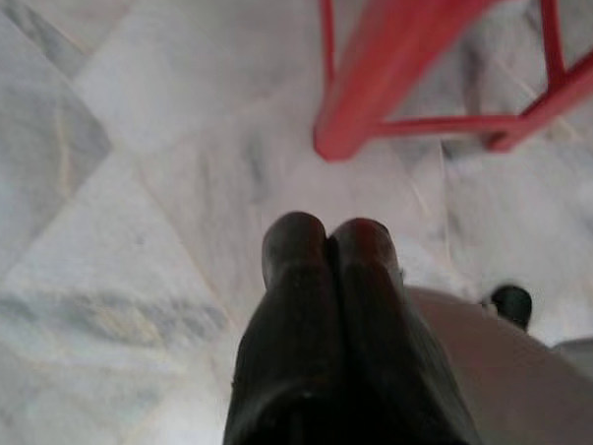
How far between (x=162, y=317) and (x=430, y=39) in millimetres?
544

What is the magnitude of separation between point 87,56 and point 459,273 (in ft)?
2.321

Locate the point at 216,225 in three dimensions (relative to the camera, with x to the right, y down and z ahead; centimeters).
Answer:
(-12.8, 0.6, 64.5)

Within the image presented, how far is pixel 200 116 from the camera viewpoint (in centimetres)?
65.1

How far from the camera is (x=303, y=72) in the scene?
0.657m

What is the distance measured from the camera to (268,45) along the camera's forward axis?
2.160ft

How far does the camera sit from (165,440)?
0.632m

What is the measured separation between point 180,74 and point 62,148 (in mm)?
226

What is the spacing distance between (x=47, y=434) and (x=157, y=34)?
669mm

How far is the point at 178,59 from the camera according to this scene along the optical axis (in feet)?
2.152

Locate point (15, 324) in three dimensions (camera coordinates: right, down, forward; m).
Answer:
(-0.451, 0.163, 0.636)

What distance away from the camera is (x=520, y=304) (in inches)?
25.27

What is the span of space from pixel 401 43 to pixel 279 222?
27.8 cm

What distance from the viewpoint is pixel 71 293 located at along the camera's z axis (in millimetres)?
638

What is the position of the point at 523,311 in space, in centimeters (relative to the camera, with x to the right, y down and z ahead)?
(36.7, 14.4, 64.2)

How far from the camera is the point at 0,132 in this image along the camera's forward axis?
646 millimetres

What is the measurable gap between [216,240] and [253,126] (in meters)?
0.194

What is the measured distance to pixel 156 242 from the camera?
642mm
